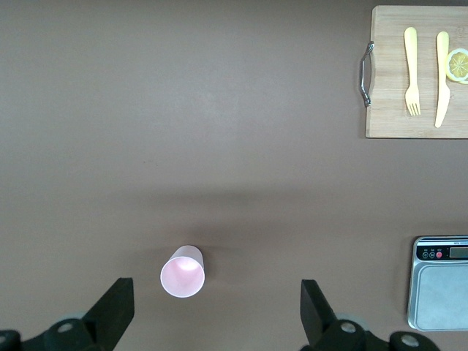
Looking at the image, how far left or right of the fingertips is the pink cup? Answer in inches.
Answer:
Left 3.7 in
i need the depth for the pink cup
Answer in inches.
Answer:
About 22.0 in
